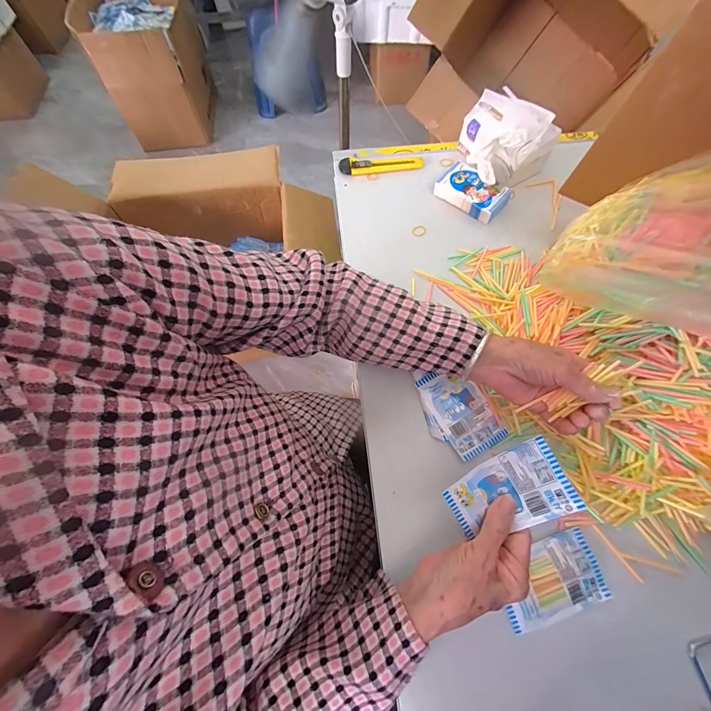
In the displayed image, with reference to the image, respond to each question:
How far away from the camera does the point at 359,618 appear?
0.280 meters

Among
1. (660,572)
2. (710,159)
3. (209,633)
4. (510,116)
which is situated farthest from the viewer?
(510,116)

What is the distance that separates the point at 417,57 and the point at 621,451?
1.861 m

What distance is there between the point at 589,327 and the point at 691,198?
190 mm

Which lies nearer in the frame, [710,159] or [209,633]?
[209,633]

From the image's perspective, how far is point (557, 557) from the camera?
0.321 m

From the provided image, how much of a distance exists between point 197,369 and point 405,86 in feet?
6.571

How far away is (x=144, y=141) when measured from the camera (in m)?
1.554

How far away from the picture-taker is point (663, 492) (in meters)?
0.330

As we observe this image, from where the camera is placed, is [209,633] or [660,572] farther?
[660,572]

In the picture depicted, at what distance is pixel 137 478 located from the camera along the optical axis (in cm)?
15.3

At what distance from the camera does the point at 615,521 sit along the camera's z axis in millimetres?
333

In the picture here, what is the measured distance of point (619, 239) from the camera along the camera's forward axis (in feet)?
1.316

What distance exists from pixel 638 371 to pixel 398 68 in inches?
72.12

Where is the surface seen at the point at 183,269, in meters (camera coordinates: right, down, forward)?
(-0.114, -0.057, 0.210)

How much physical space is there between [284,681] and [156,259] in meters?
0.347

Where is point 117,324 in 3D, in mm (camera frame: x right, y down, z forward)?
(-127, -16, 169)

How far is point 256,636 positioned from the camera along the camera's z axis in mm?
204

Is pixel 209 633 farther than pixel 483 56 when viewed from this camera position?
No

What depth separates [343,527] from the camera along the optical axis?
0.402 meters

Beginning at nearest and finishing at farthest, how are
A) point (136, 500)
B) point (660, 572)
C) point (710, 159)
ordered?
1. point (136, 500)
2. point (660, 572)
3. point (710, 159)

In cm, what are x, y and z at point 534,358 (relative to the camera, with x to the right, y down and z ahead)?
(16.9, 0.2, 29.7)

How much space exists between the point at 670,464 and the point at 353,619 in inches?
14.27
